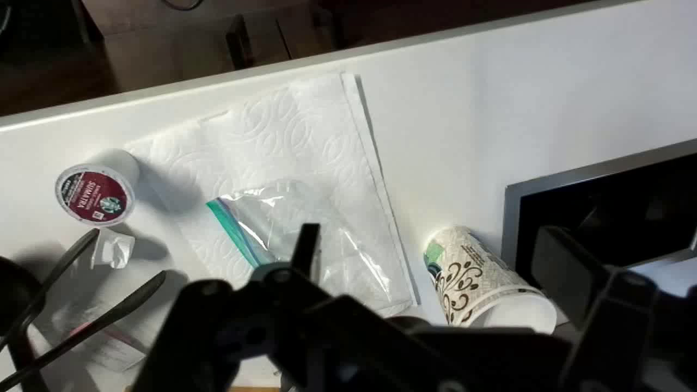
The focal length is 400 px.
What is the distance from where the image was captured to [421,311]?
47.7 cm

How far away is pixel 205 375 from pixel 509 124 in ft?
1.20

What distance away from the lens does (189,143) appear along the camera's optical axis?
327mm

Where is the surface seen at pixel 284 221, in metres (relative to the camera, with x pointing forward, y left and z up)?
(0.376, 0.062, -0.023)

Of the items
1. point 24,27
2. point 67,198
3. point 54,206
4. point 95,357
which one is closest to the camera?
point 67,198

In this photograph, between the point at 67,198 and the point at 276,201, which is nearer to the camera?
the point at 67,198

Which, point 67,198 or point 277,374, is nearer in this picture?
point 67,198

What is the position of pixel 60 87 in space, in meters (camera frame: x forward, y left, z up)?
(0.902, 0.654, 0.248)

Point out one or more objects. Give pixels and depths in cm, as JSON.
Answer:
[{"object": "loose pod", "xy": [95, 196], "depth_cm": 28.5}]

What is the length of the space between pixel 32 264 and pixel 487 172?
43.0 cm

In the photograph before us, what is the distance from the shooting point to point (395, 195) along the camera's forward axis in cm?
39.3

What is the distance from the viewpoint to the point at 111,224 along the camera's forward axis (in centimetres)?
29.4

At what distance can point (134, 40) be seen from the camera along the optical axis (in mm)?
1013

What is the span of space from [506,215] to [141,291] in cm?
37.0

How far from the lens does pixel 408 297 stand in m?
0.46

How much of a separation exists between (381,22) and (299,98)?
785 millimetres

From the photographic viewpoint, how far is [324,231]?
1.282 feet

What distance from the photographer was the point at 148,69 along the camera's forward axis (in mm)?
934
